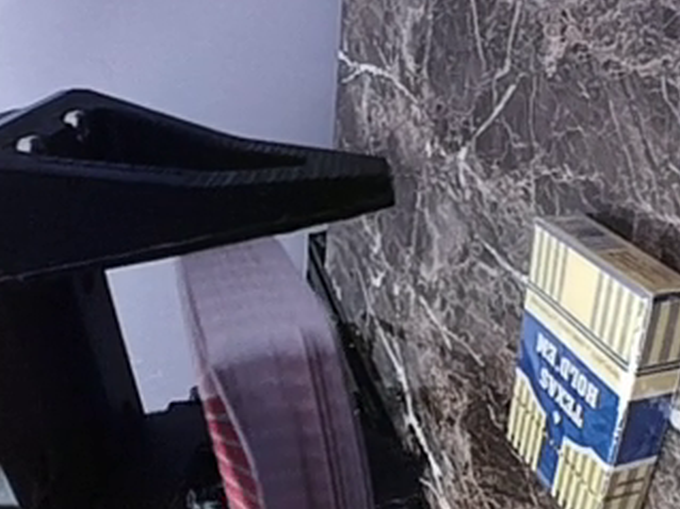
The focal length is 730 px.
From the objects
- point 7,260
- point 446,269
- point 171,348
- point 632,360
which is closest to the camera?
point 7,260

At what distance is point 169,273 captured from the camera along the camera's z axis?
2.195 feet

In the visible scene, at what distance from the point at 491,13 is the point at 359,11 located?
19.6cm

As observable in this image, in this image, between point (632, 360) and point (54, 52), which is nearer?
point (632, 360)

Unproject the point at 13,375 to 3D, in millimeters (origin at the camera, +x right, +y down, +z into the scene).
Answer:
(-61, 23, 127)

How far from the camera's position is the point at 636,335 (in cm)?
19.1

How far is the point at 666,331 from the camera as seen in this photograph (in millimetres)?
191

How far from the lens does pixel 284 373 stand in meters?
0.087

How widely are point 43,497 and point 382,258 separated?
0.358m

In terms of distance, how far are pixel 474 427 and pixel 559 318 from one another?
137 millimetres

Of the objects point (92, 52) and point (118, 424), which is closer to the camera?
point (118, 424)

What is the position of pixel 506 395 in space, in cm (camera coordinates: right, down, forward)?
(7.4, 6.2, 31.5)

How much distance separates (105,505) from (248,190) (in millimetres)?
87

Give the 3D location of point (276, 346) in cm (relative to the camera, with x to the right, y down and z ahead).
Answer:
(-0.8, 1.1, 8.8)

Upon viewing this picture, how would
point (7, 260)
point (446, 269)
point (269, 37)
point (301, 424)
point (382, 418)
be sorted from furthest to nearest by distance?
point (269, 37)
point (382, 418)
point (446, 269)
point (7, 260)
point (301, 424)

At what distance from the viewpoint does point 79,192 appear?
109mm

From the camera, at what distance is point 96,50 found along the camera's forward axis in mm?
525

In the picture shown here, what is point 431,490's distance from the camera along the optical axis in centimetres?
41.5

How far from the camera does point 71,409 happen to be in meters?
0.150

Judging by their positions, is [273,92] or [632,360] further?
[273,92]

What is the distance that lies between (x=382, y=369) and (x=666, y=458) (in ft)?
0.975

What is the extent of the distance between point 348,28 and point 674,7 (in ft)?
1.131

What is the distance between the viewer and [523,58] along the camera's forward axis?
0.278 metres
